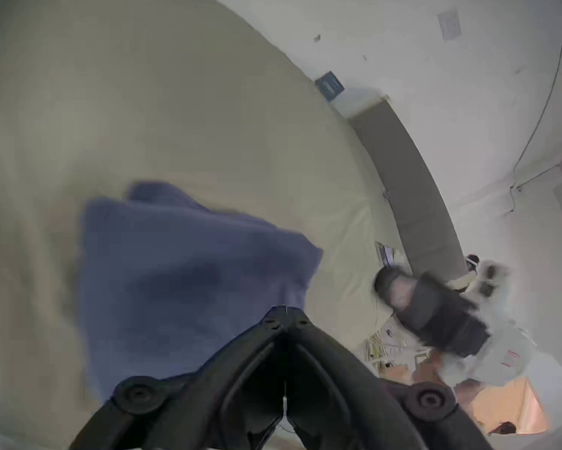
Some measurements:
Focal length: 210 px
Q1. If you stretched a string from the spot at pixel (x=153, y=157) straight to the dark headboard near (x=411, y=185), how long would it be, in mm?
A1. 1109 millimeters

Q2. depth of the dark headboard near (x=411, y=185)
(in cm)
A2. 93.9 centimeters

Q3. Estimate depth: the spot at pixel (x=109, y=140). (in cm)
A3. 13.6 centimeters

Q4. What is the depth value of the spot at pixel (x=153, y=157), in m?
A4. 0.170 meters

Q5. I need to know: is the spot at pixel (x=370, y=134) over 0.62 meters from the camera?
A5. yes

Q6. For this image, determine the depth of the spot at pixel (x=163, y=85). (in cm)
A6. 19.9 centimeters

